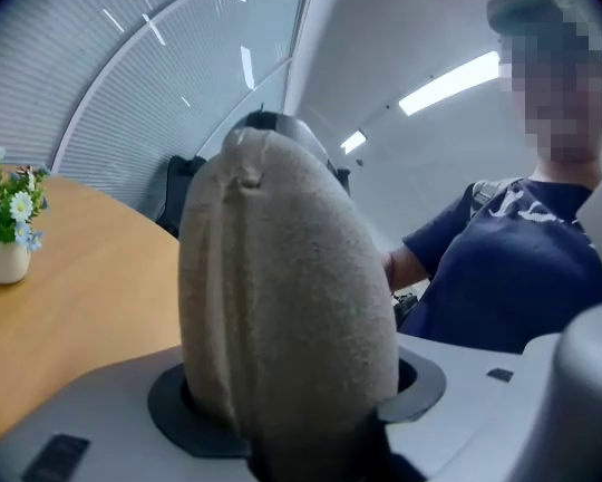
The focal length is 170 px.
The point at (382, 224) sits 4.2 metres from the camera.
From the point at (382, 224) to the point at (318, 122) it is 3.0 metres.
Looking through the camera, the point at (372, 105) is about 2.3 metres away.
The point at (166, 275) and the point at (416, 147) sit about 3.8 metres from each other.
